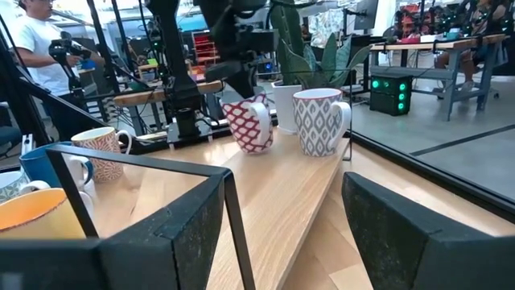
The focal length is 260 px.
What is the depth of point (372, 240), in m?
0.082
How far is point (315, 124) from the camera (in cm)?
42.5
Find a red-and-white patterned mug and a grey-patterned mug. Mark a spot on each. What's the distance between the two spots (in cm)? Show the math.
Red-and-white patterned mug: at (250, 125), depth ≈ 47.4 cm
Grey-patterned mug: at (319, 121), depth ≈ 42.0 cm
Gap across the image ≈ 11.2 cm
Depth gap = 47.4 − 42.0 = 5.4 cm
Total distance = √(gap across the image² + depth gap²) = √(11.2² + 5.4²) = 12.4 cm
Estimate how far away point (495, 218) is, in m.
0.321
